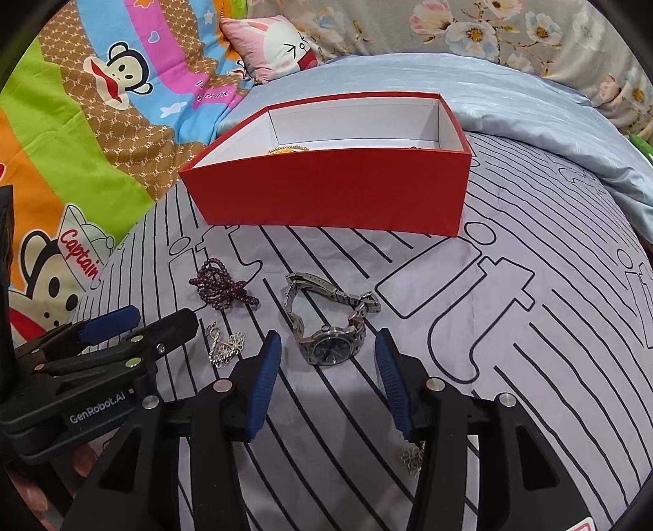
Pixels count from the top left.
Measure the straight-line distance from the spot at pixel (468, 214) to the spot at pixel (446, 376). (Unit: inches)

approx 5.1 inches

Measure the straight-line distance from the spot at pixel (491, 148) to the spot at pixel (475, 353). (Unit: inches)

approx 10.5 inches

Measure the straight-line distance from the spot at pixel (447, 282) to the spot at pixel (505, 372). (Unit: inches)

approx 2.6 inches

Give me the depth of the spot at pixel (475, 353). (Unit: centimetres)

Estimated at 11.3 centimetres.

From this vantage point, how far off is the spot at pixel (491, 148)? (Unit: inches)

Approximately 9.4 inches.

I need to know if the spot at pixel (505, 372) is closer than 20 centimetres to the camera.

yes

